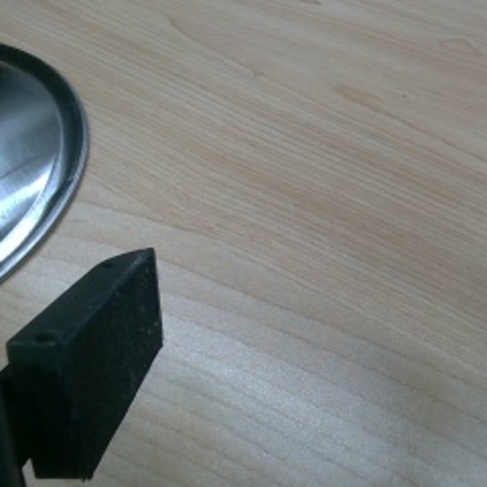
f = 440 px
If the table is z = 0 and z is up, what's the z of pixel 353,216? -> 0.0 cm.
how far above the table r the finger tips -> 3.2 cm.
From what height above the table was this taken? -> 13.3 cm.
